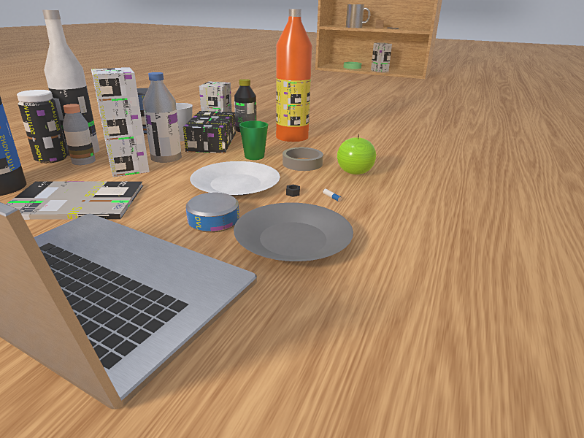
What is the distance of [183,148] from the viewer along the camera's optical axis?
1016 mm

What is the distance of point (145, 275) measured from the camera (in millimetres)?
528

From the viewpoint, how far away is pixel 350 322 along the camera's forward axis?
47.6 centimetres

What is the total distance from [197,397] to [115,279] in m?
0.210

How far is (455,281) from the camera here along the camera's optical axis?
0.551m

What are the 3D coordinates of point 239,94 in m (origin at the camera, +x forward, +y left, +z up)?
(1.106, 0.142, 0.335)

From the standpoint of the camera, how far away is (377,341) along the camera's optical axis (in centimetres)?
45.0

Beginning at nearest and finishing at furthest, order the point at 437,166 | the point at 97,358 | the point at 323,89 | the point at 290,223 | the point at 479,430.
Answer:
the point at 97,358 → the point at 479,430 → the point at 290,223 → the point at 437,166 → the point at 323,89

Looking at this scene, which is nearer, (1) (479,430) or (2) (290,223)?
(1) (479,430)

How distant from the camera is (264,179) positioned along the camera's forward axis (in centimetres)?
83.1

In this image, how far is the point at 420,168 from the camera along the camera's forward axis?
92.5 cm

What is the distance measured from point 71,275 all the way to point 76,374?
19.4 centimetres

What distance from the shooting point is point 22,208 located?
27.23 inches

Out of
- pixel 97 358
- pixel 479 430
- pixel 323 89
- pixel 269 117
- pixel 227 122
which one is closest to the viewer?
pixel 97 358

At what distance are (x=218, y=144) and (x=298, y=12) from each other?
0.365m

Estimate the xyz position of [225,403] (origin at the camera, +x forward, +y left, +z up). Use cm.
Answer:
(37.7, 6.1, -16.9)

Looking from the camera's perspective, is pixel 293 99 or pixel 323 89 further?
pixel 323 89

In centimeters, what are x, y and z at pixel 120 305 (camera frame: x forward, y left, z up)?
(47.4, 19.7, -10.0)

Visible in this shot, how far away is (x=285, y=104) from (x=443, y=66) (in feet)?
5.931

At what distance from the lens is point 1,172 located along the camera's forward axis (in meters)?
0.742

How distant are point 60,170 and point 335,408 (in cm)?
77.6

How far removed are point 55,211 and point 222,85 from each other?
1.944 feet

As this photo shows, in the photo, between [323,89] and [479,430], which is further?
[323,89]
